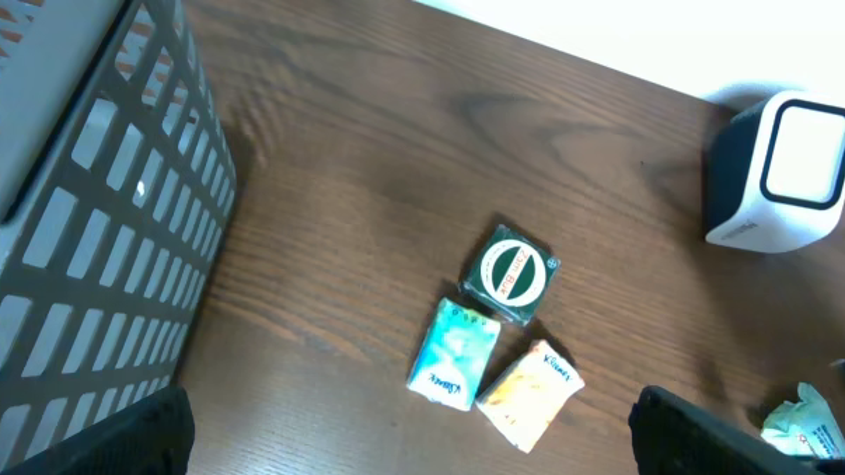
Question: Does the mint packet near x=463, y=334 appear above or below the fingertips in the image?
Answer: In the image, the mint packet near x=463, y=334 is above the fingertips.

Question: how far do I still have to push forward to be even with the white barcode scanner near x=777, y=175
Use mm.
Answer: 293 millimetres.

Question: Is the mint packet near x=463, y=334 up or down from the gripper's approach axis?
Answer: To aim directly at the mint packet near x=463, y=334, the end effector must shift, in its own frame, down.

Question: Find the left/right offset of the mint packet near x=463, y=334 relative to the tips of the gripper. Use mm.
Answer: 43 millimetres to the right, approximately.

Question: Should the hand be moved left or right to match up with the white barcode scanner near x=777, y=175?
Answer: Should be right.

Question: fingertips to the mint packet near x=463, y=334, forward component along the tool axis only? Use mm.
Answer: 220 millimetres from the fingertips.

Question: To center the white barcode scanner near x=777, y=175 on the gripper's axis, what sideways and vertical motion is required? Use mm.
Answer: Move 305 millimetres to the right and 35 millimetres down.

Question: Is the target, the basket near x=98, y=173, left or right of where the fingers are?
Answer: Easy: left.

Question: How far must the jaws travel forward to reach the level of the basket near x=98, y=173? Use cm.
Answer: I'd say 9.0 centimetres.

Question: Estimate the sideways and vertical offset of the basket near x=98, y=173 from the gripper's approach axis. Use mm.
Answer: To center the basket near x=98, y=173 on the tool axis, the gripper moves 113 millimetres to the left and 26 millimetres up.

